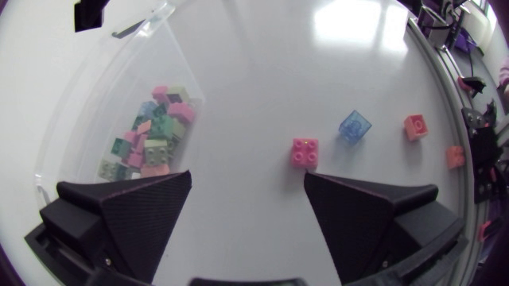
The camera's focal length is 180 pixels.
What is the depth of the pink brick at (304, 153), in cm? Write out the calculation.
True size ≈ 3.4 cm
Edges: (304, 138), (304, 167)
Size in the image = 167 - 138 = 29 px
Distance = focal length · true size / size in the image = 180 · 3.4 / 29 = 21.1 cm
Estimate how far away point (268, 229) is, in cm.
18.9
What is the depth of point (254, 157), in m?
0.235
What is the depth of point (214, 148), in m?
0.257
